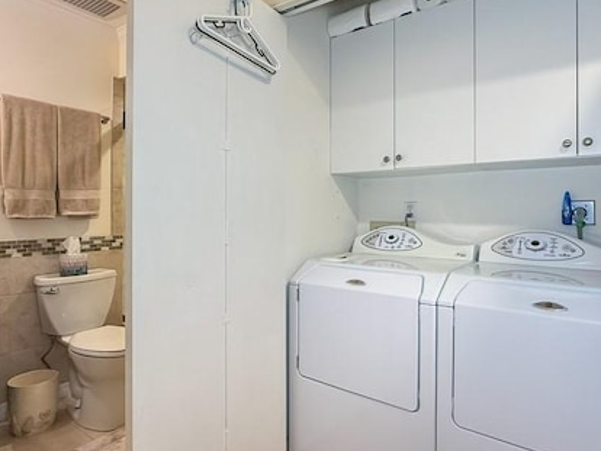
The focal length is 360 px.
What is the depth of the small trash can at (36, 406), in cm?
205.7
